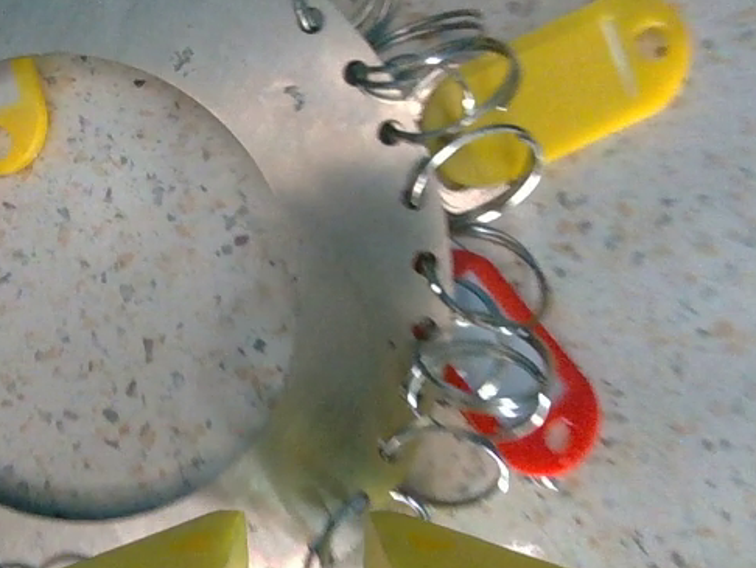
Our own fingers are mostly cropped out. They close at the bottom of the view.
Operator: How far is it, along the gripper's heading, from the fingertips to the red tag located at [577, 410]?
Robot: Roughly 2.7 centimeters
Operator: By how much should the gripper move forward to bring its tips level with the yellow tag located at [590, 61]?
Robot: Roughly 4.6 centimeters
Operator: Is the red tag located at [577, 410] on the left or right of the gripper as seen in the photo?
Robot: Right
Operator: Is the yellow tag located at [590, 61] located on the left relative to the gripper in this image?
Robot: No
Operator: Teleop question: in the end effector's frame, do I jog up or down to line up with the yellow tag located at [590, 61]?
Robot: Up
